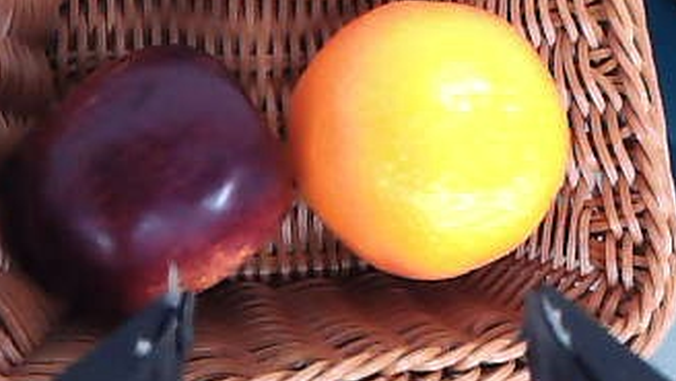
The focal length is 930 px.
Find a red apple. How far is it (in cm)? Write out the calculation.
Pixel: (157, 171)
Edges: (42, 278), (246, 98)
Apparent size = √((246 - 42)² + (278 - 98)²) = 272 px
Real size ≈ 6.5 cm
Depth = focal length × real size / apparent size = 930 × 6.5 / 272 = 22.2 cm
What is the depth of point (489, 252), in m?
0.25
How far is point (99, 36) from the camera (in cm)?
27.8
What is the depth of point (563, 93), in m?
0.28
